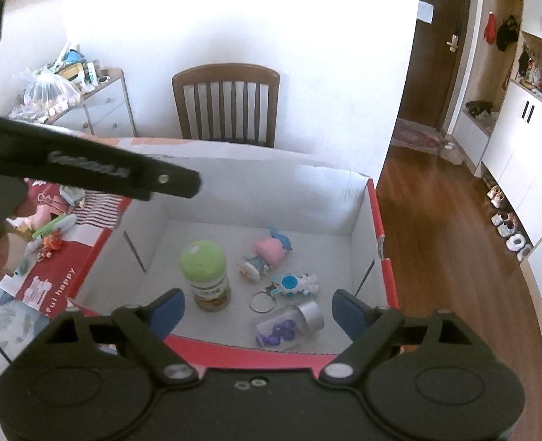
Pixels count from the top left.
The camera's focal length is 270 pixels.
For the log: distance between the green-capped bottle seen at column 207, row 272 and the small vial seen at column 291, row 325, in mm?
approx. 110 millimeters
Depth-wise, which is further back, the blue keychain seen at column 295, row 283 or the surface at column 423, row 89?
the surface at column 423, row 89
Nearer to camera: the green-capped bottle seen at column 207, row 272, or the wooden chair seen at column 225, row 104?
the green-capped bottle
